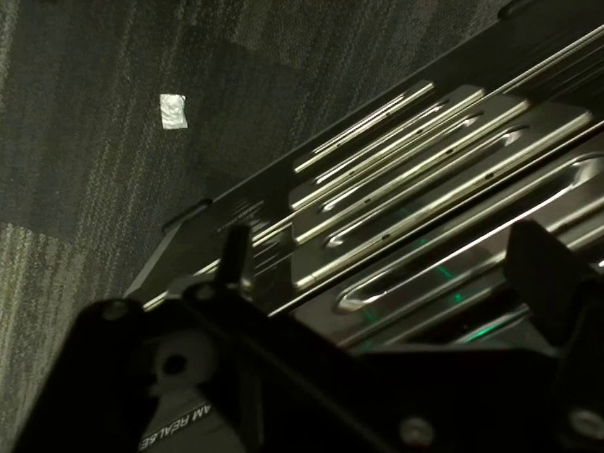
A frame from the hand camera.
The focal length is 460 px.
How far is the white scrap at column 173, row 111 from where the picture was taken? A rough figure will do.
95 centimetres

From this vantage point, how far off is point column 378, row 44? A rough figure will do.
91 centimetres

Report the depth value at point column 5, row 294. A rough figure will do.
107 centimetres

